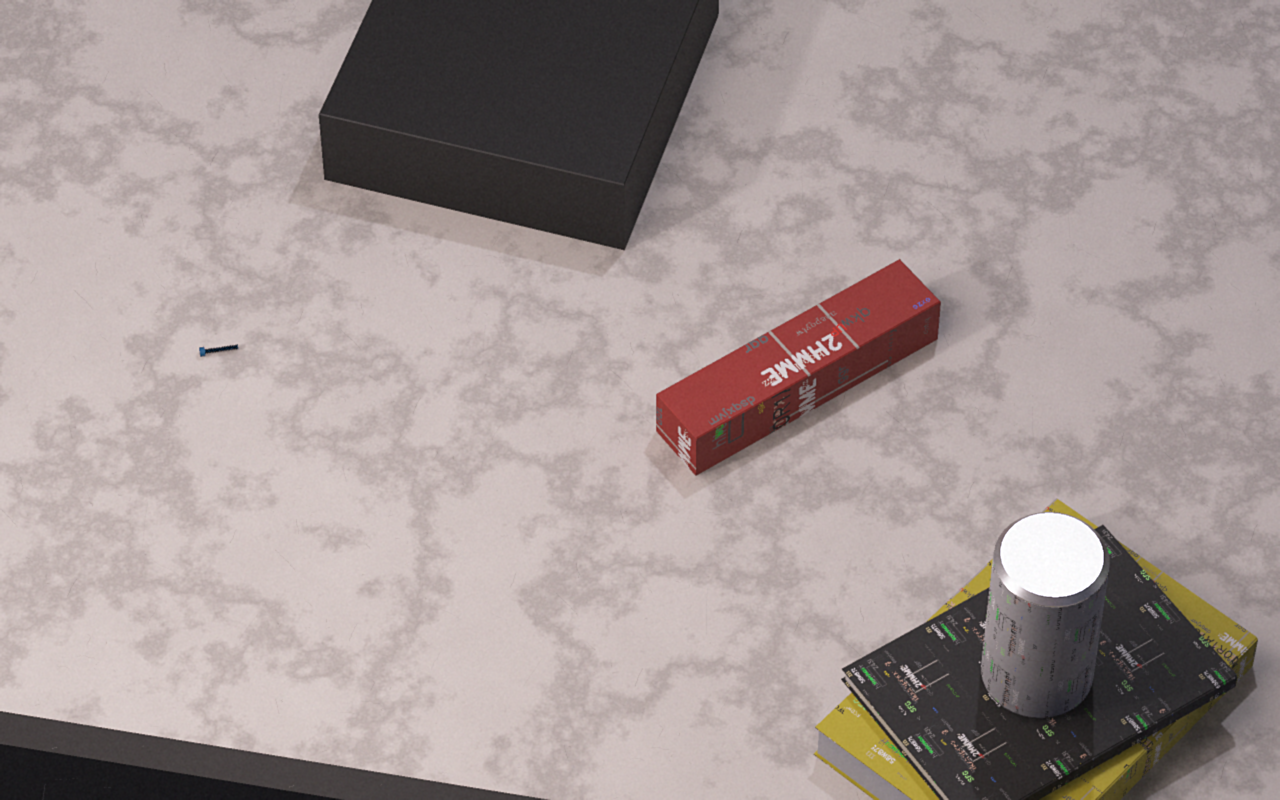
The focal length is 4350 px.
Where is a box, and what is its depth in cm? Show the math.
Position in the image: (797, 367)
Opposite edges: (665, 441), (930, 291)
Size in pixels = √((930 − 665)² + (441 − 291)²) = 305 px
True size ≈ 19.6 cm
Distance from the camera = focal length × true size / size in pixels = 4350 × 19.6 / 305 = 279.5 cm
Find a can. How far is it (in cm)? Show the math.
Position in the image: (1044, 614)
Opposite edges: (988, 606), (1100, 623)
Size in pixels = √((1100 − 988)² + (623 − 606)²) = 113 px
True size ≈ 6.4 cm
Distance from the camera = focal length × true size / size in pixels = 4350 × 6.4 / 113 = 246.4 cm
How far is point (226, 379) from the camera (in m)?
2.755
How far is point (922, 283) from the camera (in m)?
2.752
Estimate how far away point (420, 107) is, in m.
2.807
